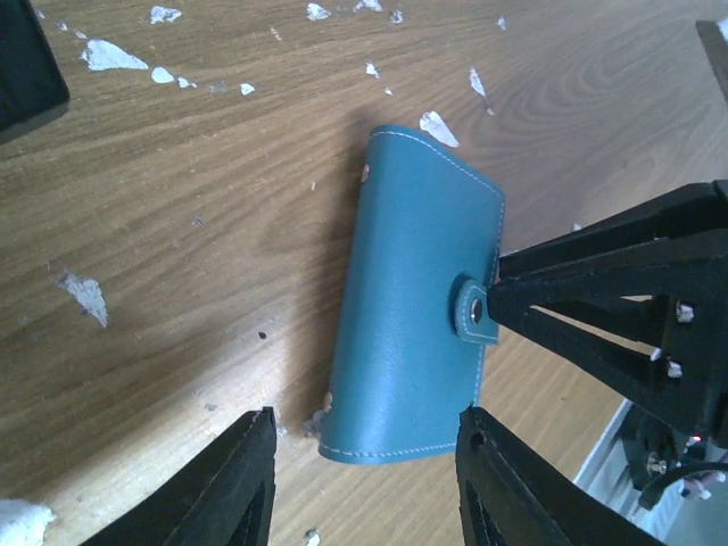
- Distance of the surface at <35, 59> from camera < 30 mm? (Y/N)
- N.
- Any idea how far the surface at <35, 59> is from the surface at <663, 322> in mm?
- About 207 mm, straight-line.
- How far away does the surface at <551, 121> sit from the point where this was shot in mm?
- Depth: 229 mm.
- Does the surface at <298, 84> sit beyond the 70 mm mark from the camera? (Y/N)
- Y.
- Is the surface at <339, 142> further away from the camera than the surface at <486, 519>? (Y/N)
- Y.
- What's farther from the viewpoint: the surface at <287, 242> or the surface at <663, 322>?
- The surface at <663, 322> is deeper.
